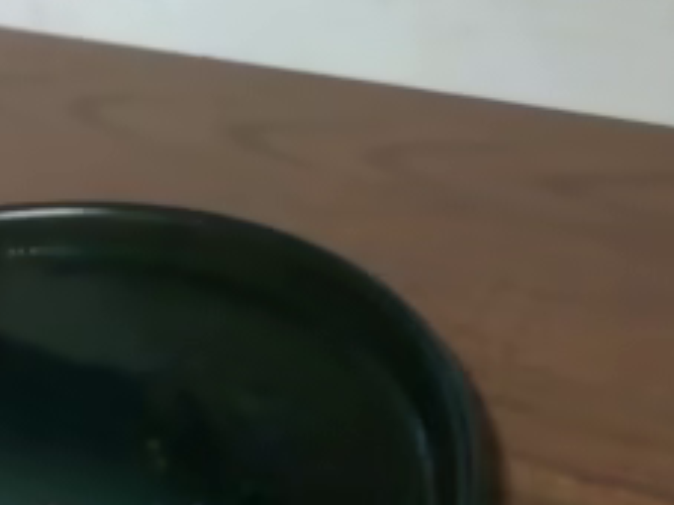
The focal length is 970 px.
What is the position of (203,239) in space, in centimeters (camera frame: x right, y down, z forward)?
(-5.7, -0.6, 45.5)

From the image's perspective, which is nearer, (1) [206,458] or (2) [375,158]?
(1) [206,458]

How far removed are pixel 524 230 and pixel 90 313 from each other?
20.1 cm

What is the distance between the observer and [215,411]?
1.207 feet

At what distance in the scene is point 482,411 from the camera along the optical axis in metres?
0.358

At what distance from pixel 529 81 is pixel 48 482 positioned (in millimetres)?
385

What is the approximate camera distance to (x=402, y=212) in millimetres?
503

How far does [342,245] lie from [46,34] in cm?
38.5

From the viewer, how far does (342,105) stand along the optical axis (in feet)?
2.043

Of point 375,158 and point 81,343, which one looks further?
point 375,158

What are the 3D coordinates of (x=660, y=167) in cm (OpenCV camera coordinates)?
(18.4, -4.8, 52.6)

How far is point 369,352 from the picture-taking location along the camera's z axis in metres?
0.385

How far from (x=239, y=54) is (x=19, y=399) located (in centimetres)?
37.0

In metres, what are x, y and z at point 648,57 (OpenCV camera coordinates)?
(0.188, -0.119, 0.560)

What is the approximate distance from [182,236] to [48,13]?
0.363 meters

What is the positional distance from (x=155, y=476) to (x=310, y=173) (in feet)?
0.782

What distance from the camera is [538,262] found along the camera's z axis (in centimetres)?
45.2

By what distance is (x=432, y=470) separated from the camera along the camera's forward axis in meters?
0.326

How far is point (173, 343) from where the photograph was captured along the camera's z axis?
406 millimetres

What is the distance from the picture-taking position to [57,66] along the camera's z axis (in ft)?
2.281

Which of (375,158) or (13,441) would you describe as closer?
(13,441)
